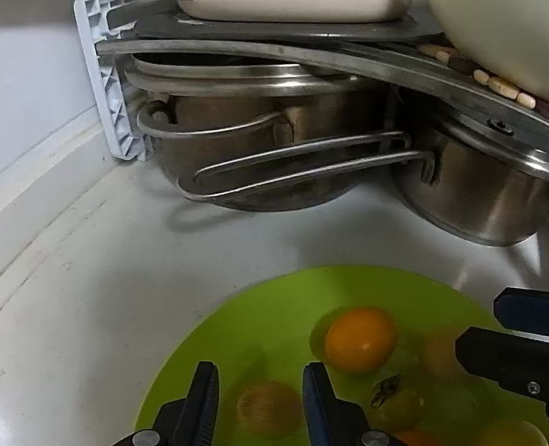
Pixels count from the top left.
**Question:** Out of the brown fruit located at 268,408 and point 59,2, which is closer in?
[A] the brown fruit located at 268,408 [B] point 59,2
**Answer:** [A] the brown fruit located at 268,408

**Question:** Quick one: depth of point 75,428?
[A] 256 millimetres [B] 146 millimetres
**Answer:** [B] 146 millimetres

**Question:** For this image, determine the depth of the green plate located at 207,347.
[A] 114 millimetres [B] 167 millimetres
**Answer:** [B] 167 millimetres

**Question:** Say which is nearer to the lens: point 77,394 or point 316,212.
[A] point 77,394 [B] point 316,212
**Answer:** [A] point 77,394

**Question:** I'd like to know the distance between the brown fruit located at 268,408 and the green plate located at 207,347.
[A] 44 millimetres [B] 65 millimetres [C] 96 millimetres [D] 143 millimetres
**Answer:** [A] 44 millimetres

